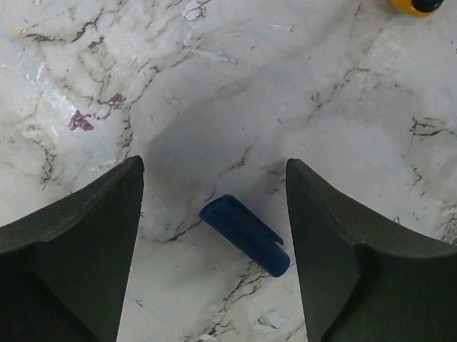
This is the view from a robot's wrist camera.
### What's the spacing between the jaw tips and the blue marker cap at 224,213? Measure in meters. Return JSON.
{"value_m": 0.022}

